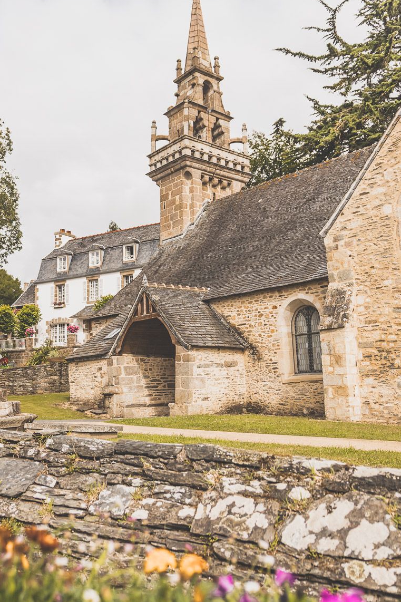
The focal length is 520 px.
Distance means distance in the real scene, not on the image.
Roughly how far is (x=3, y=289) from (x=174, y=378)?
50739 mm

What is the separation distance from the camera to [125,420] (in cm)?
1238

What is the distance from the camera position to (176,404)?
13.5 metres

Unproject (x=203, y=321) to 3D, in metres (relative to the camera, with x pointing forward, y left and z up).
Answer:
(15.17, -0.09, -0.59)

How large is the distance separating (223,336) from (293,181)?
7.43 metres

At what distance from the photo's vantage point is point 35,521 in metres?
5.22

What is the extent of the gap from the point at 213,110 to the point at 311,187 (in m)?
10.4

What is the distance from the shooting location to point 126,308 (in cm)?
1996

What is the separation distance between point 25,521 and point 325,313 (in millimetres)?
8552

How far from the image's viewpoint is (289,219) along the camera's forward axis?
17.3 m

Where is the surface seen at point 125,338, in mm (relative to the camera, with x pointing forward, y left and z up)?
(15661, 2243, -1130)

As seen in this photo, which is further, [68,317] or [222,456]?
[68,317]

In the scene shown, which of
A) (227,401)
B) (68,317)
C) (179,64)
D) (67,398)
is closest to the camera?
(227,401)

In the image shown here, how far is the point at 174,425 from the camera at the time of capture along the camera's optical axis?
35.0ft

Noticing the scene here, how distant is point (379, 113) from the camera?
21.0m

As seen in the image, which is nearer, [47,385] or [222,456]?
[222,456]

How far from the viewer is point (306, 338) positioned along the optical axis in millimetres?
14303

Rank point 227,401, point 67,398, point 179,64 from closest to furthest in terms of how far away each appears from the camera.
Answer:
point 227,401, point 67,398, point 179,64

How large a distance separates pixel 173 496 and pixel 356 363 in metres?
7.72

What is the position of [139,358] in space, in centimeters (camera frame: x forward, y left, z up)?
(1606, 186, -177)

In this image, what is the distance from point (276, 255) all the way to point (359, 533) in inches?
486

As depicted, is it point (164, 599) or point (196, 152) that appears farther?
point (196, 152)

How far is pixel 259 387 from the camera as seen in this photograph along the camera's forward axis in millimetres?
14882
